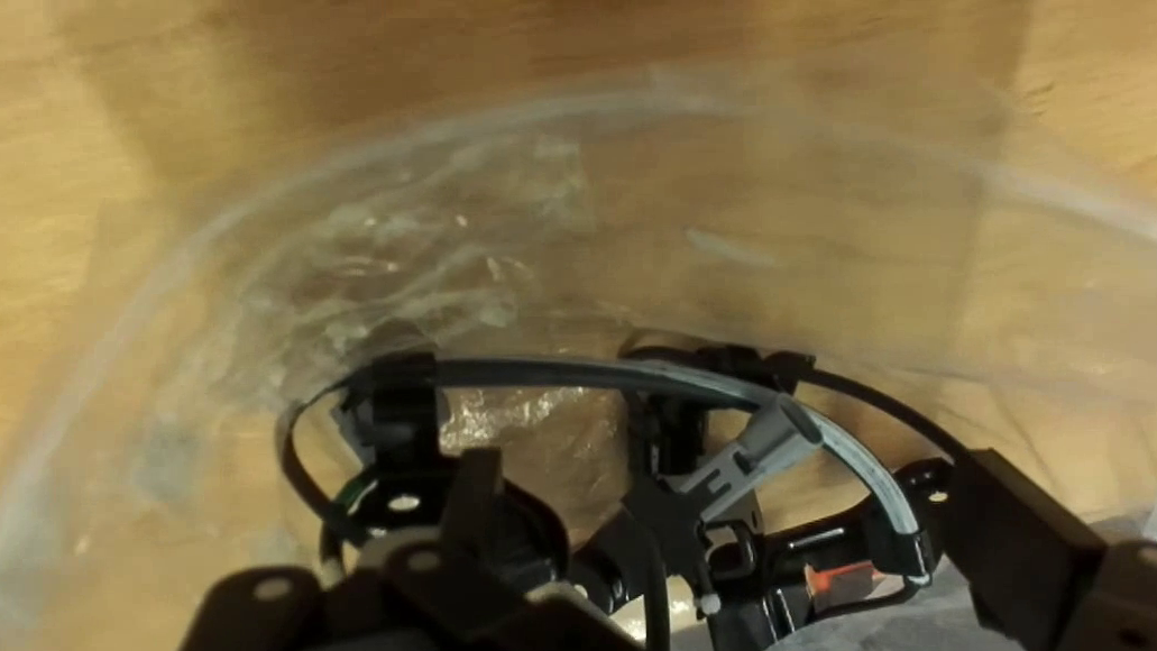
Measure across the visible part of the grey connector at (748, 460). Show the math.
Real span ≈ 3.8 cm
Opposite edges: (701, 498), (809, 413)
Span in the image = √((809 − 701)² + (498 − 413)²) = 137 px
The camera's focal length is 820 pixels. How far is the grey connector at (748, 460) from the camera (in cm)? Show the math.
Depth = focal length × real span / span in the image = 820 × 3.8 / 137 = 22.7 cm
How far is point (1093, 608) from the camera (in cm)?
9.7
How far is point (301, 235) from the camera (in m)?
0.20
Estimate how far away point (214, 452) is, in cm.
24.3
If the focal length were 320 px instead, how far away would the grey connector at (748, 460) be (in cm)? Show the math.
Depth = focal length × real span / span in the image = 320 × 3.8 / 137 = 8.9 cm
